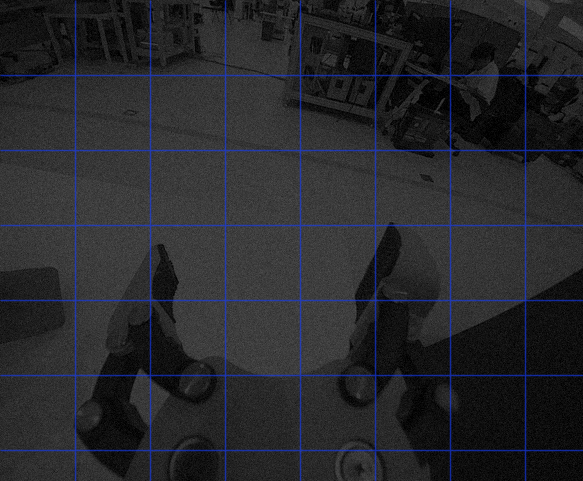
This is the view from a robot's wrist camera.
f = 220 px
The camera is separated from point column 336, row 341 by 0.299 m.
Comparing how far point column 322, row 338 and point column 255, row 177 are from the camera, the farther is point column 255, row 177.
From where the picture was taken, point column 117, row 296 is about 0.292 m away.
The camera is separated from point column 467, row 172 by 2.287 m.
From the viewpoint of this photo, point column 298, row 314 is 0.315 m away.
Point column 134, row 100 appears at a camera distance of 2.146 m.
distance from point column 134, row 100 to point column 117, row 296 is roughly 2.718 m
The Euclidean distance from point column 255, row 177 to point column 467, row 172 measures 2.317 m.
